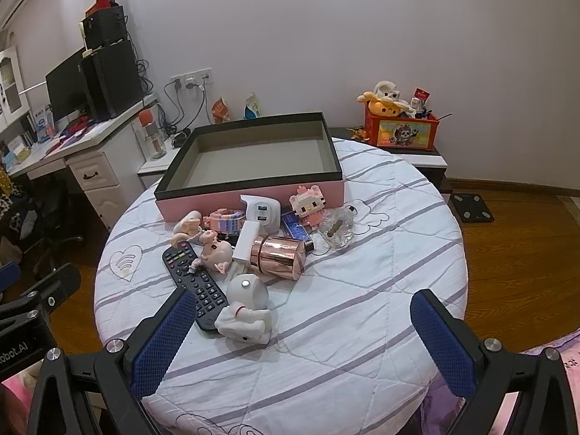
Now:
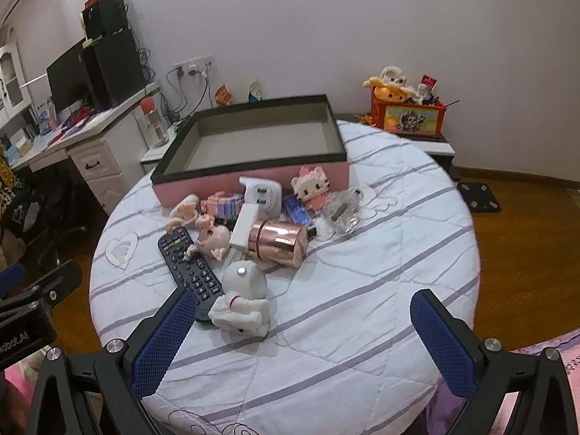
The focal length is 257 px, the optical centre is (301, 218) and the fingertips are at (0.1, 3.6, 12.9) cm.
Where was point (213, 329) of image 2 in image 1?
[218, 337]
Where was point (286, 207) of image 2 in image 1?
[285, 223]
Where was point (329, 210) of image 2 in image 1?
[325, 226]
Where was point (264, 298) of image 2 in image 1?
[266, 308]
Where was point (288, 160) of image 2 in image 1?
[286, 178]
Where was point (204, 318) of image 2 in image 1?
[209, 327]
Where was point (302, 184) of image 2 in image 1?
[299, 201]
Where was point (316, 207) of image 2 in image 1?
[313, 223]
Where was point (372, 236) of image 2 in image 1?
[365, 250]
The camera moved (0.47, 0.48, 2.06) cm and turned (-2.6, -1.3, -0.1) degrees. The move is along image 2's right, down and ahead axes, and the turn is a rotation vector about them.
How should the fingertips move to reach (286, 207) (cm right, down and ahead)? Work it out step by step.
In image 1: (285, 223)
Lens distortion: small
Corrected for the turn = (285, 223) rotated by (2.6, 1.3, 0.1) degrees = (291, 211)
Parallax in x = 291 - 286 = 5 px, too small to triangulate
Estimated depth ≈ 31.9 cm
Right of the camera = (x - centre x) * depth / focal length = (286 - 301) * 31.9 / 257 = -1.9 cm
Down from the camera = (y - centre y) * depth / focal length = (207 - 218) * 31.9 / 257 = -1.4 cm
Offset = (right, down, depth) - fingertips = (-1.9, -1.4, 31.9) - (0.1, 3.6, 12.9) = (-2.0, -5.0, 19.0) cm
Between the fingers? no
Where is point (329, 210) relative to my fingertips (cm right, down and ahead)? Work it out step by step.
In image 1: (325, 226)
Lens distortion: small
Corrected for the turn = (325, 226) rotated by (2.6, 1.3, 0.1) degrees = (331, 214)
Parallax in y = 214 - 210 = 4 px, too small to triangulate
Estimated depth ≈ 30.4 cm
Right of the camera = (x - centre x) * depth / focal length = (329 - 301) * 30.4 / 257 = 3.3 cm
Down from the camera = (y - centre y) * depth / focal length = (210 - 218) * 30.4 / 257 = -0.9 cm
Offset = (right, down, depth) - fingertips = (3.3, -0.9, 30.4) - (0.1, 3.6, 12.9) = (3.2, -4.5, 17.5) cm
Between the fingers? no
